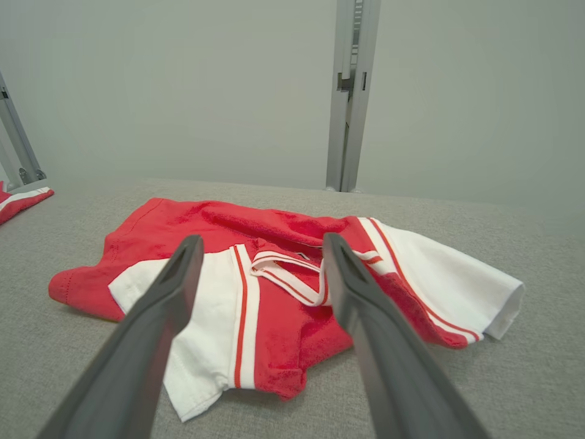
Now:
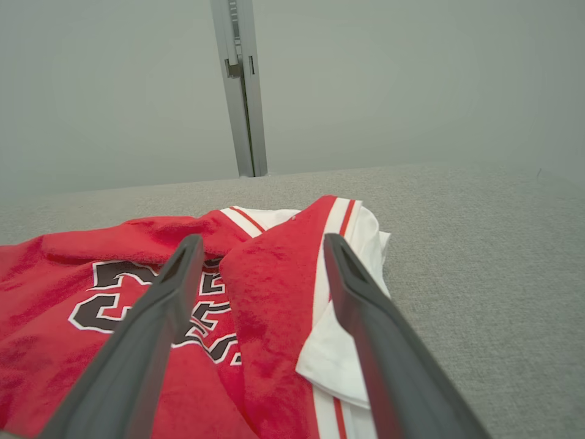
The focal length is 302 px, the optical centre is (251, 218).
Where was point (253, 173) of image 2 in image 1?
[340, 187]
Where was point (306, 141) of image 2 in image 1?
[403, 163]
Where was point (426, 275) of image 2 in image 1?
[559, 330]
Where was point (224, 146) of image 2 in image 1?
[317, 156]
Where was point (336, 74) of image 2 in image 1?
[451, 101]
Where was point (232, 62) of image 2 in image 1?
[345, 75]
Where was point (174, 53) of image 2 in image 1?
[289, 62]
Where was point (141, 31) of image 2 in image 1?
[262, 38]
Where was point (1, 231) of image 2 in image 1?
[128, 205]
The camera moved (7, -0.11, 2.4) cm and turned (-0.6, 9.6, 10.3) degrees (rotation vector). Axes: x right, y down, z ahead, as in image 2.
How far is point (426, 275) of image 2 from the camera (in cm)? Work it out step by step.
Same point in image 1: (559, 330)
Lens distortion: too large to triangulate
Depth by eye ≈ 23.6 cm
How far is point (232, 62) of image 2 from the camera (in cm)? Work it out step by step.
Same point in image 1: (345, 75)
Lens distortion: small
With the camera's turn undone = (345, 75) rotated by (0.6, -9.6, -10.3) degrees = (266, 66)
Parallax in x = 266 - 232 = 34 px
Pixels from centre = 266 - 251 = 15 px
Depth = (focal length · move right - pixels from centre · move ahead) / parallax = (302 · 7 - 15 · 2.4) / 34 = (2114 - 36) / 34 = 2078 / 34 = 61.1 cm
